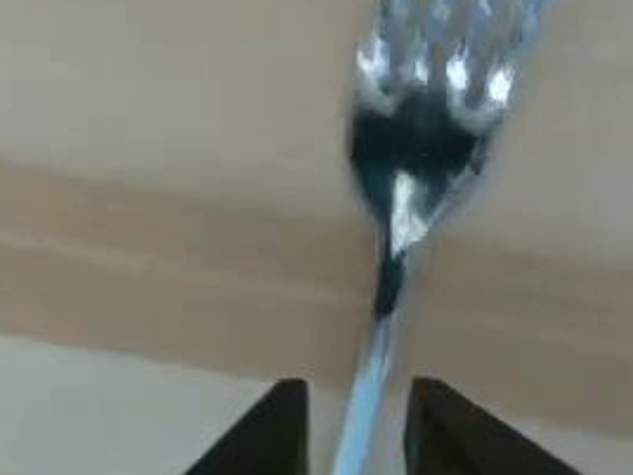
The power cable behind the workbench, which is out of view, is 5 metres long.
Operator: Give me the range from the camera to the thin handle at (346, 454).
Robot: 0.156 m
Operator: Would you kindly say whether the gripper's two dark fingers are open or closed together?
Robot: The two dark fingers are open, with a gap between them.
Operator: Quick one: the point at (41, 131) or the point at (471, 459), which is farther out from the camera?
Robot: the point at (41, 131)
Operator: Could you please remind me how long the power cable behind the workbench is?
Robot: 5 metres.
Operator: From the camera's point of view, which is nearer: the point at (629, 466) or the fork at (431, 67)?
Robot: the fork at (431, 67)
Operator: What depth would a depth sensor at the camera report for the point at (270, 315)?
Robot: 0.146 m
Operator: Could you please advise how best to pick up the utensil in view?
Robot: Please grip it gently by its handle and keep clear of the pointed tines.
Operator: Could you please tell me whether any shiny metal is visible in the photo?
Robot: Yes, there is shiny metal in view.
